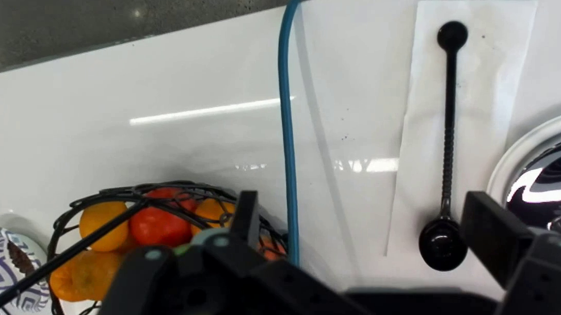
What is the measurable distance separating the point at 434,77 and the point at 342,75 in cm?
7.6

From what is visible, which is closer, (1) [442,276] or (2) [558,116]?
(2) [558,116]

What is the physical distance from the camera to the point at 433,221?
1.066 feet

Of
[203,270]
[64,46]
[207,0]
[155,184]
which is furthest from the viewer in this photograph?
[64,46]

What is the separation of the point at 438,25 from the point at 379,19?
46 millimetres

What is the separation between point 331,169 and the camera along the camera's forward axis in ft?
1.206

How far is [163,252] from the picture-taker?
0.355ft

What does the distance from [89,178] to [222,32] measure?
0.927 ft

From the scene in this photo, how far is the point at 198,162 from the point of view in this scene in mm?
427

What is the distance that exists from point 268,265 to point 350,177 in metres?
0.276

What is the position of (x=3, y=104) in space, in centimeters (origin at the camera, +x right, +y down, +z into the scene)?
(-37.7, -7.2, 52.4)

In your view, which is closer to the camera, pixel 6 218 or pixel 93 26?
pixel 6 218

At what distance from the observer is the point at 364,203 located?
366 millimetres

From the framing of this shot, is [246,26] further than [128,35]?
No

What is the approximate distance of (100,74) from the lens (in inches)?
17.38

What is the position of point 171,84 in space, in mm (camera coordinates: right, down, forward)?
(-116, -78, 408)

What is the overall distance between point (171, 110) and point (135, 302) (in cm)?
35.1

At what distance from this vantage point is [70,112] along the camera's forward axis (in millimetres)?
479

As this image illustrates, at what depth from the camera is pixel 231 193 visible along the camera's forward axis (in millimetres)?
423

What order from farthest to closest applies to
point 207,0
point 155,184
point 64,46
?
point 64,46 > point 207,0 > point 155,184

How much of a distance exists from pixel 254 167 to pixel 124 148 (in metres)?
0.176

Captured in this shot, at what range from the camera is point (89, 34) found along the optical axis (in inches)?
60.28

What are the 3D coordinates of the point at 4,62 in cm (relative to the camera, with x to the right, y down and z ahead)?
(-124.8, -43.0, 175.2)
